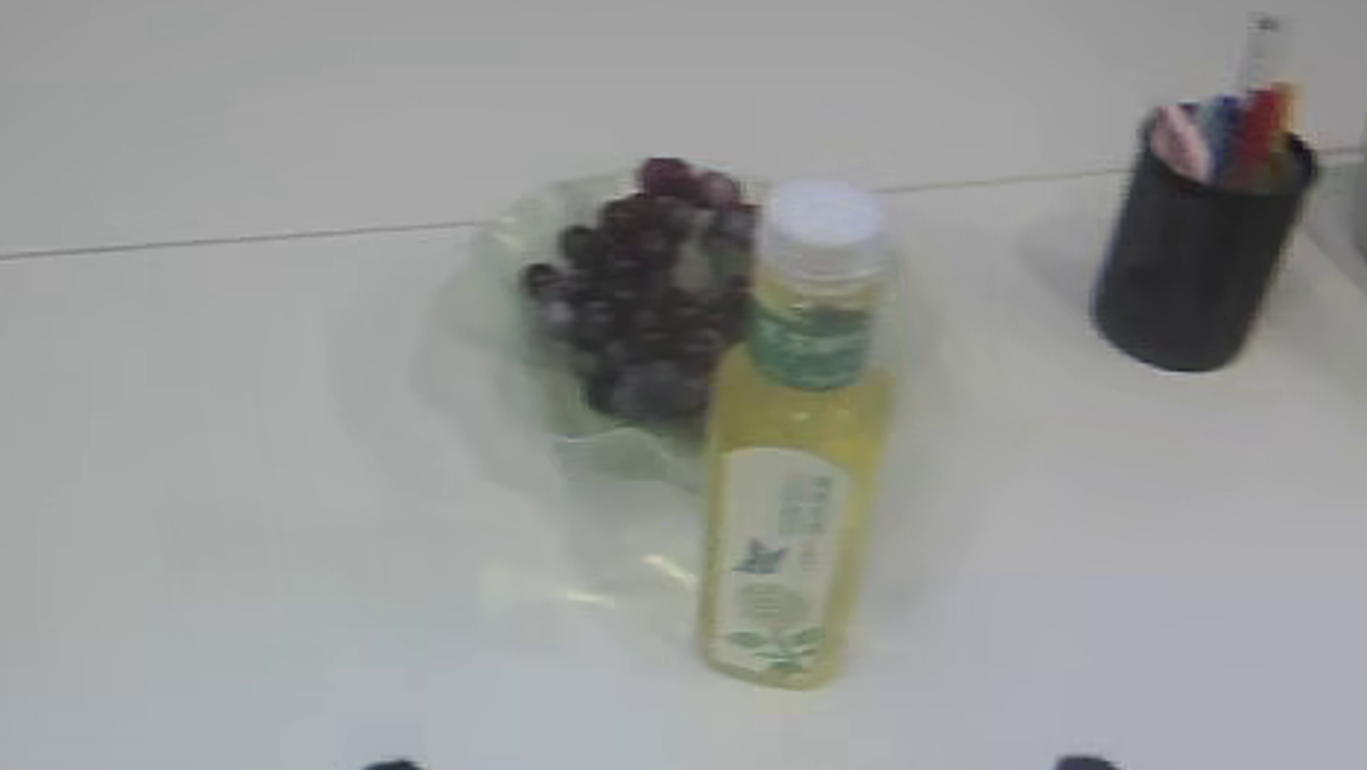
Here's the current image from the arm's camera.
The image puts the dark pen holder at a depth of 68.5 cm.
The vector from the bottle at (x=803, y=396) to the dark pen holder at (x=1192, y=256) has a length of 30.4 cm.
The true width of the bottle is 5.7 cm.
